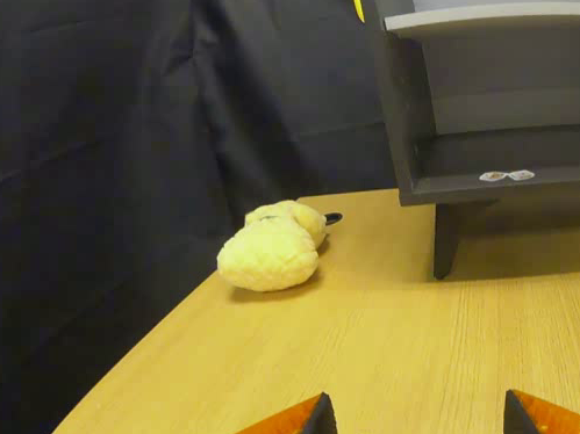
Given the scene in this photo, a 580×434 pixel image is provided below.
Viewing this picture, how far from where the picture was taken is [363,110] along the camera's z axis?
0.844m

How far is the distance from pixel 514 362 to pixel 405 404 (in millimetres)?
96

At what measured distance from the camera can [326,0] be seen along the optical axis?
809mm

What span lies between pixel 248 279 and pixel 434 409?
0.293 metres

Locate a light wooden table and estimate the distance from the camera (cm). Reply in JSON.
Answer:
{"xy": [552, 330], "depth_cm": 25.1}

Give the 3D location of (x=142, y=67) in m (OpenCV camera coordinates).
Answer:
(-0.421, -0.434, 0.876)

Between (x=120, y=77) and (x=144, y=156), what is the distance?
9.65 inches

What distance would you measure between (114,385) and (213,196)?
2.267 feet

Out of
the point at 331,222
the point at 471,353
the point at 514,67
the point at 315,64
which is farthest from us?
the point at 315,64

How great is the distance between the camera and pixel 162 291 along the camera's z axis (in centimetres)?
91.0

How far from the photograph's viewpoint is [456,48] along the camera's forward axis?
485 millimetres

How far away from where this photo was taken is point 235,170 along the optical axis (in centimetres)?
100.2

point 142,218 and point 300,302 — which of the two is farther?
point 142,218

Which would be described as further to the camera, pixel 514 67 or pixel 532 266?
pixel 514 67

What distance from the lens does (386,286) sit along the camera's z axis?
41.6 centimetres

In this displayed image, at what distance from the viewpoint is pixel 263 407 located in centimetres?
29.4

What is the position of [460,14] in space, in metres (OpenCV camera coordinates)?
(0.132, -0.214, 0.272)

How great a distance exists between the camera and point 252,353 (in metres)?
0.377
